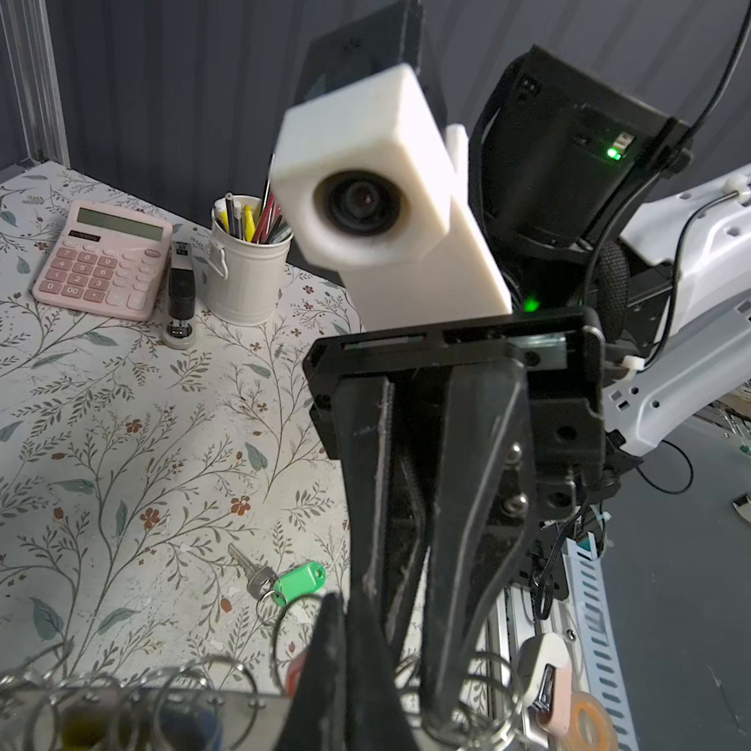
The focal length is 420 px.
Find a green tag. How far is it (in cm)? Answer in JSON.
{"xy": [303, 580], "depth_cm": 36.4}
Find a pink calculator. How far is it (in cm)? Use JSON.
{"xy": [107, 261], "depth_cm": 50.0}
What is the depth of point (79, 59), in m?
0.573
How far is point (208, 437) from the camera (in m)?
0.423
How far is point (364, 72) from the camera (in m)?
0.087
